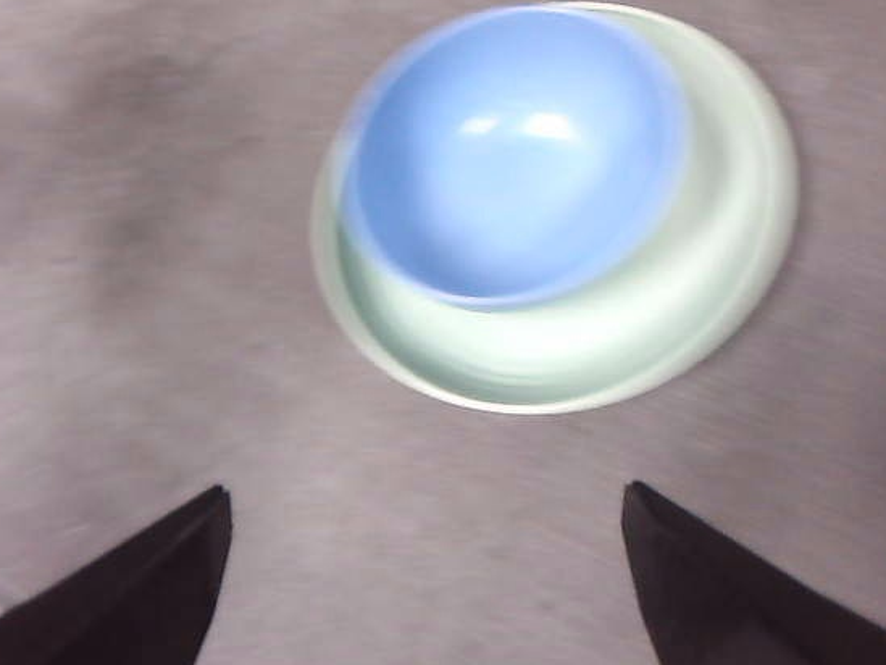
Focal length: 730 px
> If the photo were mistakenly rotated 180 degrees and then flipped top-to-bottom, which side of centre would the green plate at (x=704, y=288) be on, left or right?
left
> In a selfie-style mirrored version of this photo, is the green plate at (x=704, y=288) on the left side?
yes
